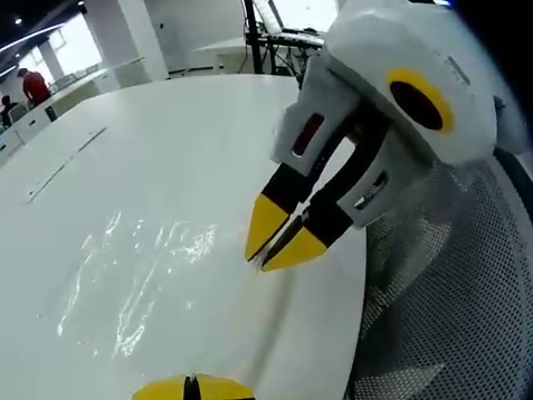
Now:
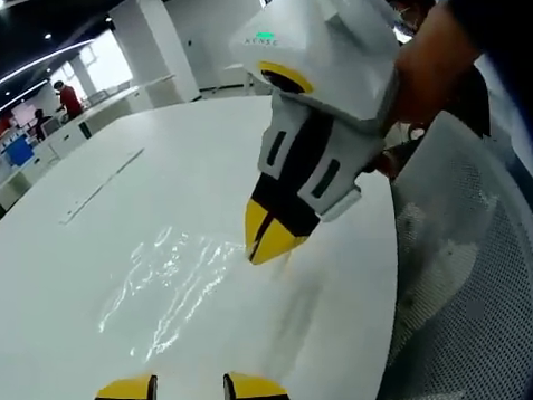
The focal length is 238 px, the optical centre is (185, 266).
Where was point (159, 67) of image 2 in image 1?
[129, 50]
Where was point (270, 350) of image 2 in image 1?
[242, 342]
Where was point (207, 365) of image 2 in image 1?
[172, 361]
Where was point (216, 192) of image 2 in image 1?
[179, 170]
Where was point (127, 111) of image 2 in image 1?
[94, 92]
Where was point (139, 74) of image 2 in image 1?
[108, 57]
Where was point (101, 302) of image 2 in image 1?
[58, 293]
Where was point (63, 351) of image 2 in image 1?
[23, 349]
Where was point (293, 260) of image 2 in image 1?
hidden
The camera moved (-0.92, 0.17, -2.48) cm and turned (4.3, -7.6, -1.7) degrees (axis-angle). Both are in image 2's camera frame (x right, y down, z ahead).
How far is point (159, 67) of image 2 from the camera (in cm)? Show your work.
In image 1: (129, 50)
Lens distortion: too large to triangulate
Depth by eye ≈ 289.4 cm
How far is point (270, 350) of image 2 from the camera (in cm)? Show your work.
In image 1: (242, 342)
Lens distortion: too large to triangulate
Depth by eye ≈ 20.2 cm
